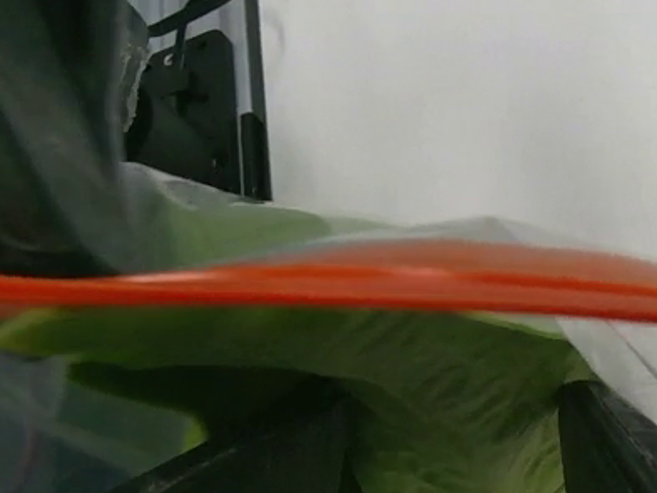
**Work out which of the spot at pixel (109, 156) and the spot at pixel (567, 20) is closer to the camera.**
spot at pixel (109, 156)

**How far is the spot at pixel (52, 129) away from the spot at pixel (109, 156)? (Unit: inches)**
0.4

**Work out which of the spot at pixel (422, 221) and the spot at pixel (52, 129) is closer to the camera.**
spot at pixel (52, 129)

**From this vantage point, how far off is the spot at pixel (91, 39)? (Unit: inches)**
3.6

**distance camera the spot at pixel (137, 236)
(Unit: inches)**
3.2

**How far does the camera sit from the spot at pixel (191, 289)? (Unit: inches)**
2.8

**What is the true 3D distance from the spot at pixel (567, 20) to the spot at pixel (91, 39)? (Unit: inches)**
12.9

